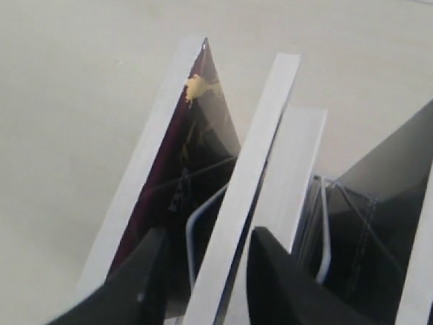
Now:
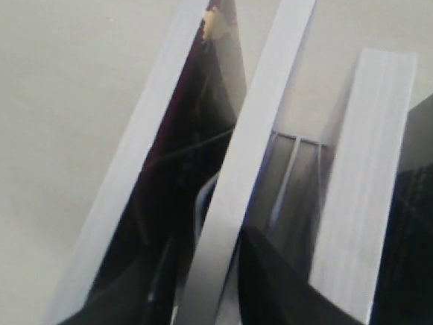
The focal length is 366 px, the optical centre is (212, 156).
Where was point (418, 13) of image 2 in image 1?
[392, 54]
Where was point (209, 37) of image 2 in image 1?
[192, 96]
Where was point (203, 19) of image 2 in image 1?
[185, 85]
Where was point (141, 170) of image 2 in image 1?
[139, 197]
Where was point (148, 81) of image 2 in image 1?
[145, 132]
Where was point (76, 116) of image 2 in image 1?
[90, 150]
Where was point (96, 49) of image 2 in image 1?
[108, 90]
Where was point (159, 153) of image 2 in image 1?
[153, 185]
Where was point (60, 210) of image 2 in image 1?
[75, 234]
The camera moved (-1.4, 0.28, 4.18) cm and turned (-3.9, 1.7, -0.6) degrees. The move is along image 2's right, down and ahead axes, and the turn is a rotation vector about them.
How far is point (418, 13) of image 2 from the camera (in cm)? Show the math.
Match in image 1: (392, 54)
Lens distortion: small
With the camera's turn undone = (392, 54) rotated by (3.9, -1.7, 0.6) degrees = (384, 30)
Disparity in x = 384 - 418 = -34 px
Pixels from centre = 384 - 212 = 172 px
Depth = (focal length * move right - pixels from centre * move ahead) / disparity = (366 * (-1.4) - 172 * 4.18) / (-34) = (-512.4 - 718.96) / (-34) = -1231.36 / (-34) = 36.2 cm
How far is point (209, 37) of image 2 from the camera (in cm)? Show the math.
Match in image 1: (192, 96)
Lens distortion: small
With the camera's turn undone = (192, 96) rotated by (3.9, -1.7, 0.6) degrees = (182, 70)
Disparity in y = 70 - 37 = 33 px
Pixels from centre = 70 - 156 = -86 px
Depth = (focal length * move down - pixels from centre * move ahead) / disparity = (366 * 0.28 - (-86) * 4.18) / 33 = (102.48 - (-359.48)) / 33 = 461.96 / 33 = 14.0 cm
